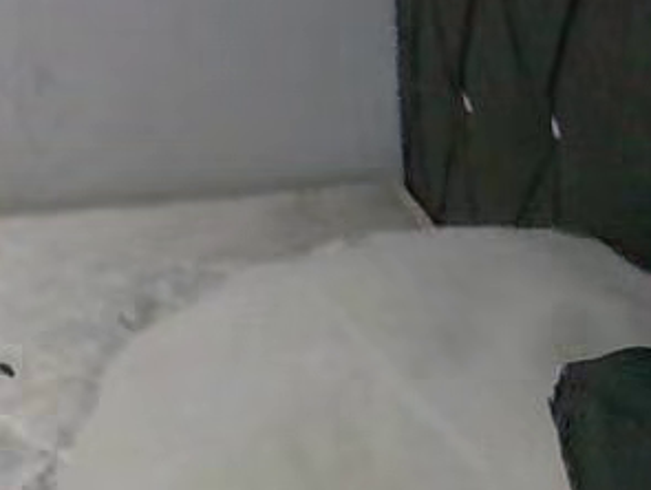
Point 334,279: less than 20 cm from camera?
no

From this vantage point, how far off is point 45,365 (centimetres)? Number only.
75.3

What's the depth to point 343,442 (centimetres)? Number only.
26.4

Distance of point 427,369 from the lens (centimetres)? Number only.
31.0

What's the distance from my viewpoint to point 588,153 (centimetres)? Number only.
59.1

